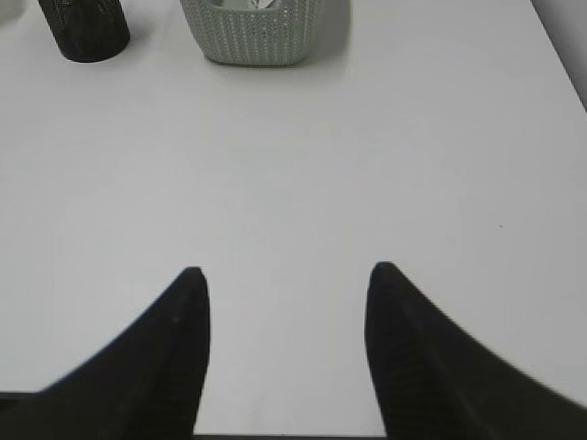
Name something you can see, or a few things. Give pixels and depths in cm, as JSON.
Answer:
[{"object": "pen holder", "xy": [80, 16], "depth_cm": 49.9}]

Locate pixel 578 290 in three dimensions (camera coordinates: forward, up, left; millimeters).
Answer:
(362, -50, -204)

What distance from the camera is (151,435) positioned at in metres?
0.075

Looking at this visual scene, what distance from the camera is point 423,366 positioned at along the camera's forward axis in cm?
8.1

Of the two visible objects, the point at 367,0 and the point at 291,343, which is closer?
the point at 291,343

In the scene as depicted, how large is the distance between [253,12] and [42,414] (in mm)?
451

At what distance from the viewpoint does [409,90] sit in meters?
0.492

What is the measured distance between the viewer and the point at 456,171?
43.0 cm

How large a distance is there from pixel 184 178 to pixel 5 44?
0.996 ft

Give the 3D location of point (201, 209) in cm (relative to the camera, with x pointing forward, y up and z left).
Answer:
(41.4, 0.9, 7.6)

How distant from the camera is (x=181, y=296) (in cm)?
10.0

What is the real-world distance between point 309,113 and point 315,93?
0.095 feet

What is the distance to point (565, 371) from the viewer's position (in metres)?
0.330

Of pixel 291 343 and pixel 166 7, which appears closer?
pixel 291 343

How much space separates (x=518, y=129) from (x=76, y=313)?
402 millimetres

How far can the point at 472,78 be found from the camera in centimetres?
50.0

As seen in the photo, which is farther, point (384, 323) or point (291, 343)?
point (291, 343)

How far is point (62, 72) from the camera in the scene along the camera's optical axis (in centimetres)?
52.6
